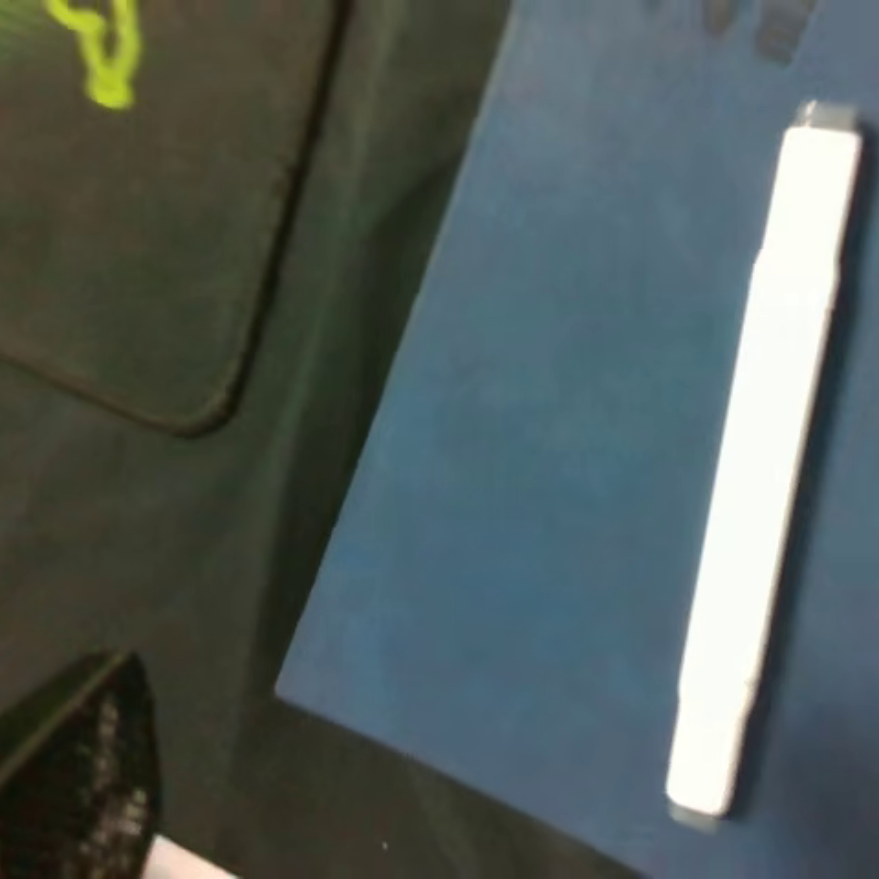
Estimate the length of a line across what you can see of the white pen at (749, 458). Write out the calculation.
Real span ≈ 1.7 cm
Opposite edges: (720, 453), (800, 468)
Apparent span = √((800 − 720)² + (468 − 453)²) = 81 px
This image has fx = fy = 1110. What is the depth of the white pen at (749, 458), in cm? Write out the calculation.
Distance from the camera = focal length × real span / apparent span = 1110 × 1.7 / 81 = 23.3 cm
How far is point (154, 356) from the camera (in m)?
0.295
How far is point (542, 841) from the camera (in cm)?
29.1
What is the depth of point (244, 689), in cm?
31.0
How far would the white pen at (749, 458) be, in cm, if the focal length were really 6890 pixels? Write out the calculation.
Distance from the camera = focal length × real span / apparent span = 6890 × 1.7 / 81 = 144.6 cm
